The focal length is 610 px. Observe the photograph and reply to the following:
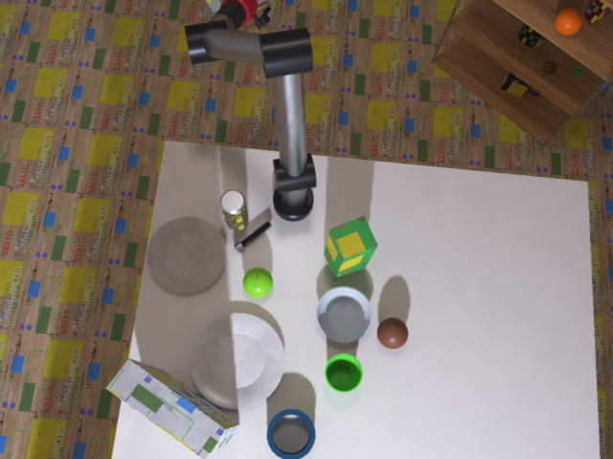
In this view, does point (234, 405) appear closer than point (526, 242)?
Yes

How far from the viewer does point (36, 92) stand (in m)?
2.148

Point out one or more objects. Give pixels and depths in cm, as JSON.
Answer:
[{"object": "can", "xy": [235, 209], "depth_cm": 126.3}, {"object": "ball", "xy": [393, 333], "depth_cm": 127.0}, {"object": "cup", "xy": [343, 373], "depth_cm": 130.4}]

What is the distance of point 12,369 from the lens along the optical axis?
188.1cm

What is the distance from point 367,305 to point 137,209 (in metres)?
1.027

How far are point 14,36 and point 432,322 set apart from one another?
71.80 inches

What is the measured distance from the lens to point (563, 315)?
136.2cm

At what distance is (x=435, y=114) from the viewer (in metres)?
2.181

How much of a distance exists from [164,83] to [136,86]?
0.098 meters

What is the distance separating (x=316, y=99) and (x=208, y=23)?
42.75 inches

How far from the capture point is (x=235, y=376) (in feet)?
4.247

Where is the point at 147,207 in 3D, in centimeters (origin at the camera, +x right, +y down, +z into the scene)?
(-53.0, -7.2, 204.3)

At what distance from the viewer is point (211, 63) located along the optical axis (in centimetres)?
220.6

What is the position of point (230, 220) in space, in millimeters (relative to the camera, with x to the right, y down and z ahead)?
(-164, -20, 1314)

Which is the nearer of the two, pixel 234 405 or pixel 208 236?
pixel 234 405

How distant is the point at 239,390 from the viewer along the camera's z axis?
4.214ft

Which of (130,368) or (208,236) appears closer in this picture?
(130,368)

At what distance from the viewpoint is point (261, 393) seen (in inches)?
50.29
